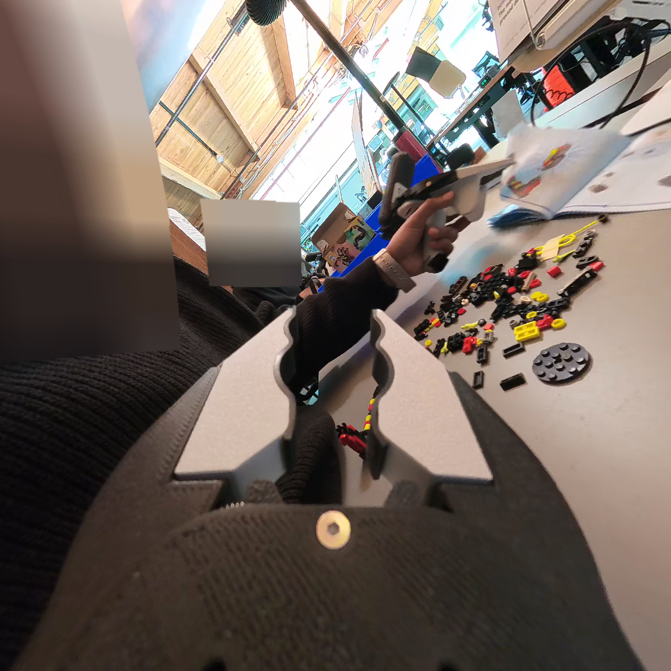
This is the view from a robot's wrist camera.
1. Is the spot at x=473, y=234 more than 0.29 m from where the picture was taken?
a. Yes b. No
a
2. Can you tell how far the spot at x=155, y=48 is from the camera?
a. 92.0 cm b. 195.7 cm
b
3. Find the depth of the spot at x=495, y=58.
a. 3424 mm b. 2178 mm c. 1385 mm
a
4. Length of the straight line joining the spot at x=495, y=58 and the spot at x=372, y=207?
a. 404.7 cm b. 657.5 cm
a
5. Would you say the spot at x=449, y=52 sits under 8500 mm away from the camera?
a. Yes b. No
a
